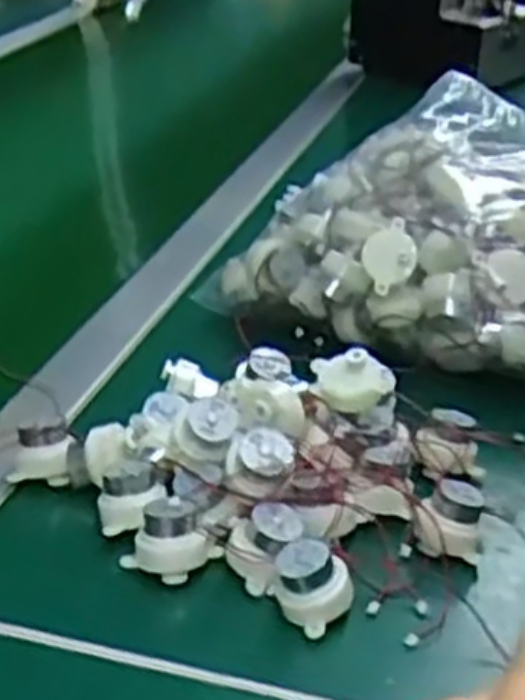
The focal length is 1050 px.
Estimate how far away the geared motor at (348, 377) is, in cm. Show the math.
Edges: (310, 384), (396, 384)
Real span ≈ 4.3 cm
Span in the image = 396 - 310 = 86 px
Distance = focal length × real span / span in the image = 1050 × 4.3 / 86 = 52.5 cm
